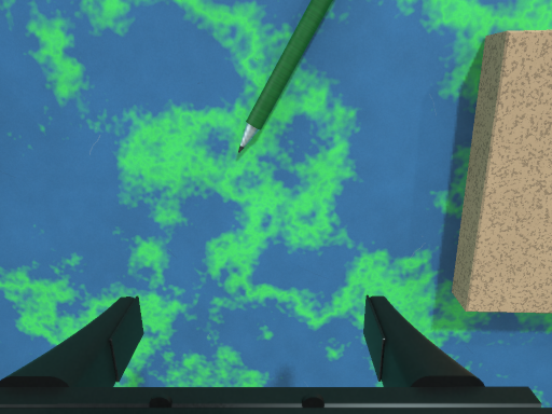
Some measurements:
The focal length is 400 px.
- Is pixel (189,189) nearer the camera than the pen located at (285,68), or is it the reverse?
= pen located at (285,68)
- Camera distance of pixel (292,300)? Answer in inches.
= 8.8
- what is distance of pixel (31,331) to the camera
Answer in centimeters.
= 24.1
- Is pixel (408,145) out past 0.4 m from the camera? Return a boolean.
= false
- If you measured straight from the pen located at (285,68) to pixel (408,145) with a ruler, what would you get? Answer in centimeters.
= 7.0
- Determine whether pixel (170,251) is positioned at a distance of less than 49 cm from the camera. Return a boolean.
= true
